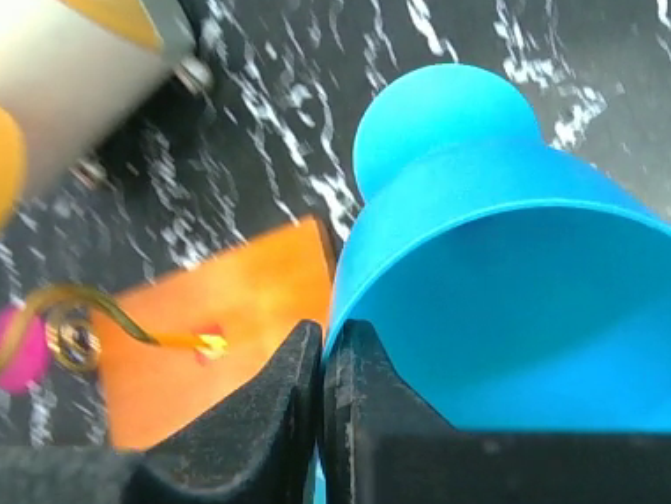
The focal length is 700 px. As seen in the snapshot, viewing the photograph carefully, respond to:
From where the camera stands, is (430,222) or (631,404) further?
(631,404)

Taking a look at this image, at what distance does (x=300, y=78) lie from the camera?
1.740 ft

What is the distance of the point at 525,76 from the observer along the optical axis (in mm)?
452

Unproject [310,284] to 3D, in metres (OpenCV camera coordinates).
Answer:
(-0.016, 0.022, 0.476)

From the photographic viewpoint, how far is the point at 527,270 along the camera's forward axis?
0.17 m

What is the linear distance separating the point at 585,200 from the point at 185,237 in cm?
47.2

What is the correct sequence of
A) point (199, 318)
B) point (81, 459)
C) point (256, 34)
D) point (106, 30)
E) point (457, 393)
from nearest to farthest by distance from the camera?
1. point (81, 459)
2. point (457, 393)
3. point (106, 30)
4. point (199, 318)
5. point (256, 34)

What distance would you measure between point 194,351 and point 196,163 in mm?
153

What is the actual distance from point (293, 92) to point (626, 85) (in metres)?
0.24

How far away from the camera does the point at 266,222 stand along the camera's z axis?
524 millimetres

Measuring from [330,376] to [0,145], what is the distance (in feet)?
1.07

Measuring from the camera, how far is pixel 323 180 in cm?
50.8

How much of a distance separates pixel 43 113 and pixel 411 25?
0.26 metres

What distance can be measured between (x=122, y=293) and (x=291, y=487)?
515mm

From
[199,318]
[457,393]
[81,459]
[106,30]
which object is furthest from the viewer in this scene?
[199,318]

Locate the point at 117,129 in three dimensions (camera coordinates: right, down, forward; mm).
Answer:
(-188, -106, 606)

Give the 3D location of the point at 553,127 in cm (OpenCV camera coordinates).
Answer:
(14.0, -8.0, 43.8)

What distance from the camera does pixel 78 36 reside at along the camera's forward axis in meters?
0.42

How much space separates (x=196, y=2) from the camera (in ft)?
1.93

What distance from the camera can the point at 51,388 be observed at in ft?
1.96

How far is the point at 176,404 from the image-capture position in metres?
0.51

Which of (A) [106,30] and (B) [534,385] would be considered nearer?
(B) [534,385]

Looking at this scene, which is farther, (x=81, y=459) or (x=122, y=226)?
(x=122, y=226)
